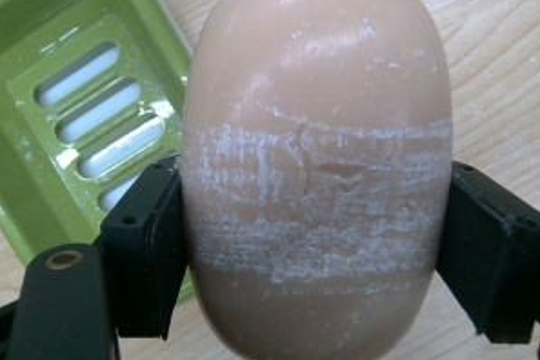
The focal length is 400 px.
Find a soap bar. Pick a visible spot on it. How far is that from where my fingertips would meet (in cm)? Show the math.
Where the fingertips would meet: at (301, 204), depth ≈ 11.4 cm
Soap bar: at (317, 133), depth ≈ 6.7 cm
Forward = object depth − fingertip depth = 6.7 − 11.4 = -4.7 cm
Right of the fingertips ≈ -0.1 cm
Down from the fingertips ≈ -1.5 cm
Total distance = √(forward² + right² + down²) = √((-4.7)² + (-0.1)² + (-1.5)²) = 4.9 cm
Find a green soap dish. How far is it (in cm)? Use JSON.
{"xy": [51, 68], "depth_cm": 16.8}
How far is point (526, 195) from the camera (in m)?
0.166
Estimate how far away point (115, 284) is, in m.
0.069
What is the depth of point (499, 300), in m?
0.069
